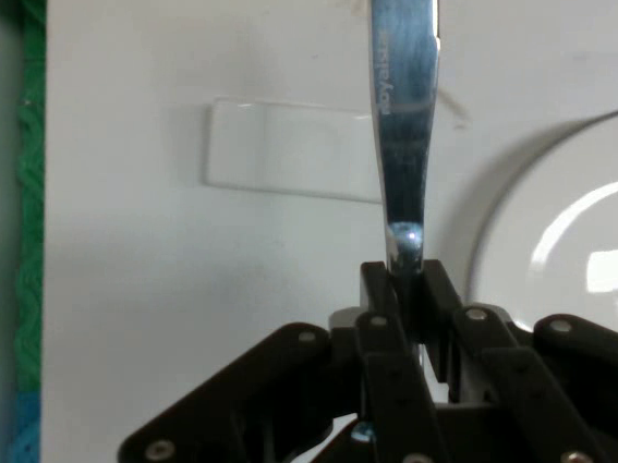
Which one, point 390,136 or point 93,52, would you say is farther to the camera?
point 93,52

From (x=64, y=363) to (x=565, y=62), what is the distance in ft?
0.97

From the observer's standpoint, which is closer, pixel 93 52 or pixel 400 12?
pixel 400 12

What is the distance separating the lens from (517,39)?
328 millimetres

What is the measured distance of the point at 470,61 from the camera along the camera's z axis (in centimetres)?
32.9

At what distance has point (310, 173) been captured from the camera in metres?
0.32

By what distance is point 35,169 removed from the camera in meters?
0.58

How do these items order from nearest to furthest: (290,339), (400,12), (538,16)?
(290,339) < (400,12) < (538,16)

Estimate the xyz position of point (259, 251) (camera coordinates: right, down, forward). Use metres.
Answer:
(-0.025, 0.010, 0.339)

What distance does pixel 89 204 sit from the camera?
345 millimetres

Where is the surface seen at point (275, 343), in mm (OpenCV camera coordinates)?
(-7, 24, 143)

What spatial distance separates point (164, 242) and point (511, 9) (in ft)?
0.69

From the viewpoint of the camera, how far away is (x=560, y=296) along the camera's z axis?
1.038 feet

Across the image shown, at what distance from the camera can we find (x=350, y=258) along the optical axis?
0.34 m

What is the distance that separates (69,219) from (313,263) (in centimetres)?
13.0

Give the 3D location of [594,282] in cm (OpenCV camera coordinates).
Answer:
(13.4, 2.4, 31.5)

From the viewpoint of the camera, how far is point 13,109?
584 millimetres

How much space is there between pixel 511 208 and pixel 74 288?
224 mm

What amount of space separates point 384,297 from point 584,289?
18.2 cm

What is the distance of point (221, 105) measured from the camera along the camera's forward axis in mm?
318

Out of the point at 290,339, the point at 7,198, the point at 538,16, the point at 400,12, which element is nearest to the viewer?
the point at 290,339

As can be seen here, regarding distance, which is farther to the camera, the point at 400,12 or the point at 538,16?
the point at 538,16

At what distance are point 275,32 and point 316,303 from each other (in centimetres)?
14.0
